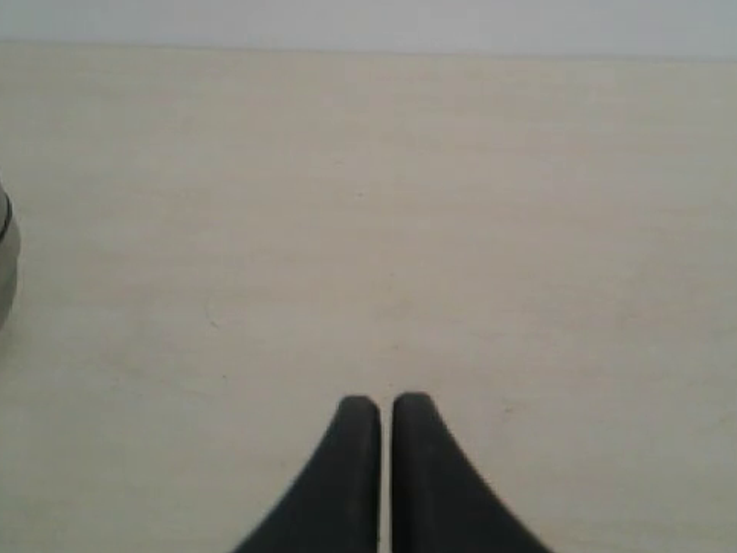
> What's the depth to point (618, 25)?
Around 0.63 metres.
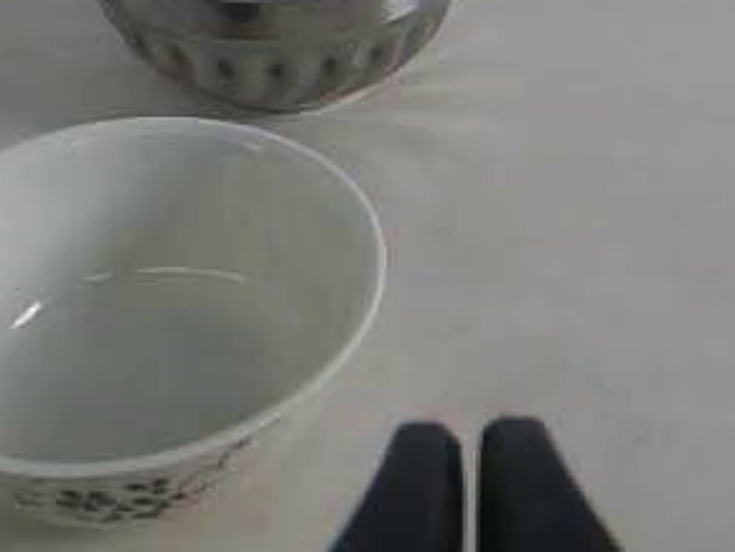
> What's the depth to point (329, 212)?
Around 0.35 metres.
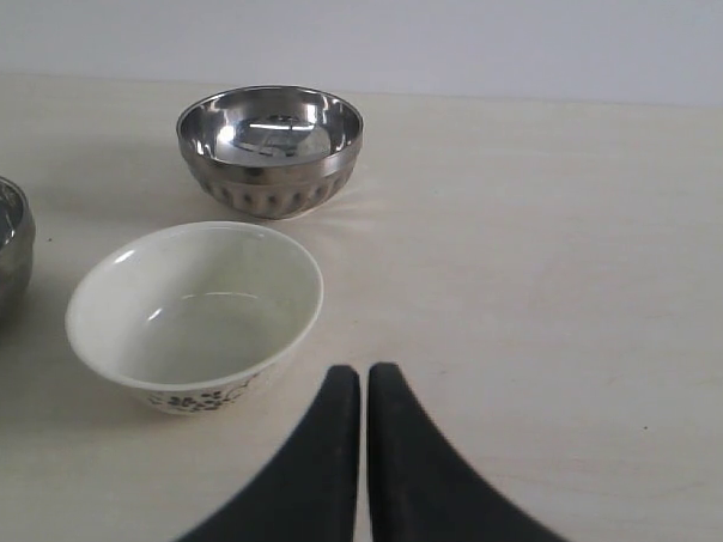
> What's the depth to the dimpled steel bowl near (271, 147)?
Around 0.47 metres.
